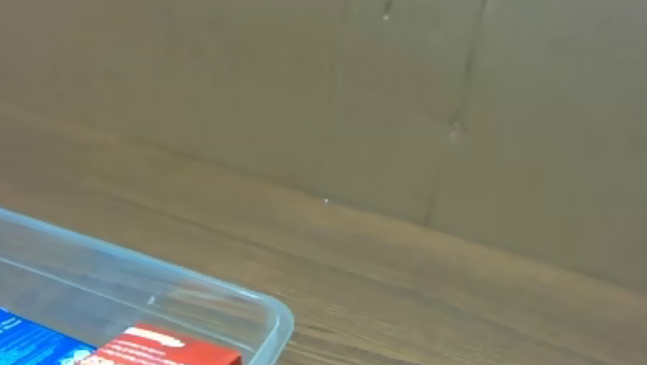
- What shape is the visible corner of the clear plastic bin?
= Rounded
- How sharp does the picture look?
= The picture is rather soft and slightly blurry, with little fine detail.
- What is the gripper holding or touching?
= Nothing; no gripper is visible
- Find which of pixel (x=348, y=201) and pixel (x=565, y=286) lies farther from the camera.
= pixel (x=348, y=201)
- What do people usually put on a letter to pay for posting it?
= A postage stamp
